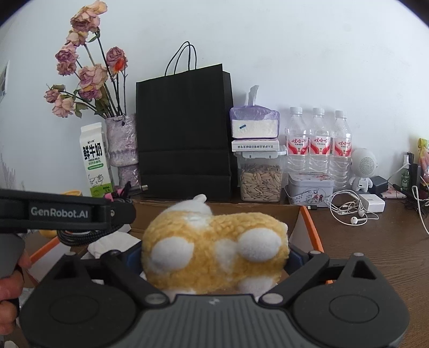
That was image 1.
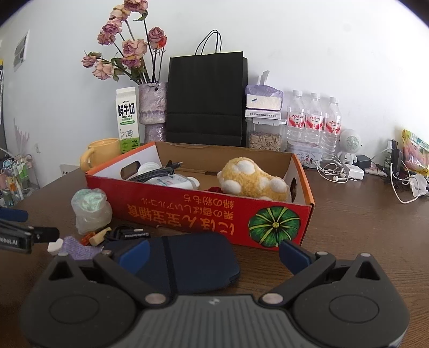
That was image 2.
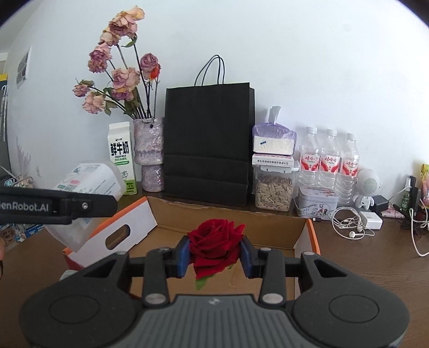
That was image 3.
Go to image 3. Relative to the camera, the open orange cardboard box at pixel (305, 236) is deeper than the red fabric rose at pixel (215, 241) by 164 millimeters.
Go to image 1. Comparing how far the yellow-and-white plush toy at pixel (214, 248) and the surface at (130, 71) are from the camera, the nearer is the yellow-and-white plush toy at pixel (214, 248).
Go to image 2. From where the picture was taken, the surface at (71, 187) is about 393 millimeters away.
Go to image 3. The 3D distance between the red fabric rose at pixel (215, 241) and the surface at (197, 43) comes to 663 millimeters.
